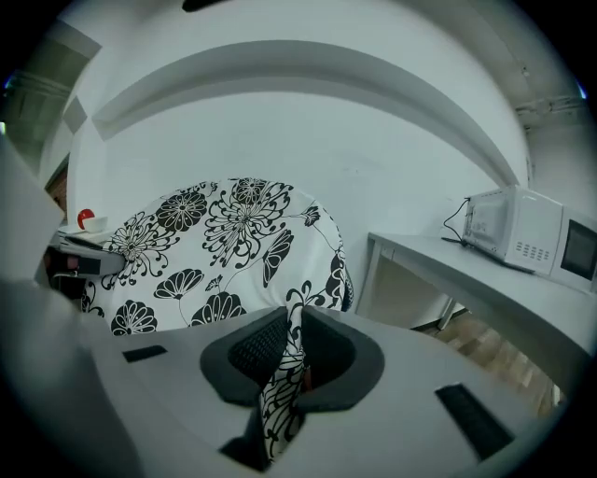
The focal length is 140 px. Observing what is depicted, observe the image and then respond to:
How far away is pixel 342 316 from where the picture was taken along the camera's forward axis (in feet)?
0.27

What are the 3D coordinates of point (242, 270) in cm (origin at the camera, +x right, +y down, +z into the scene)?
(-6.1, 3.5, 14.2)

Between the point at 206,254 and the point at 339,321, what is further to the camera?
the point at 206,254

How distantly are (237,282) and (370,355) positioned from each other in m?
0.13

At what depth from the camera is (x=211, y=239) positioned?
0.555 ft

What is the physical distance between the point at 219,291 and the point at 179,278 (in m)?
0.07

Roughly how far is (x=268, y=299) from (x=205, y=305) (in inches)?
3.32

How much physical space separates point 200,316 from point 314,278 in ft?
0.46

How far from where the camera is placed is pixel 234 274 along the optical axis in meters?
0.14

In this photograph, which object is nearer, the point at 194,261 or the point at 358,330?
the point at 358,330

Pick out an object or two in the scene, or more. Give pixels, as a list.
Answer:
- microwave [520, 231]

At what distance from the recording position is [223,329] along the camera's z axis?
6.3 centimetres

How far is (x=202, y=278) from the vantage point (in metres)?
0.15

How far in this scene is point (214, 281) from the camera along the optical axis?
0.472 ft

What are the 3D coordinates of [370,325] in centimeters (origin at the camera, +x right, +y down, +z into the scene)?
(4.1, 5.0, 6.8)

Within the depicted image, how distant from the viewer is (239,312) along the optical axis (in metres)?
0.12

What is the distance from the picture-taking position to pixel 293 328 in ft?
0.32

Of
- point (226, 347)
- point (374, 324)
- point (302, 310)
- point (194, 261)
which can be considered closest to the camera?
point (226, 347)
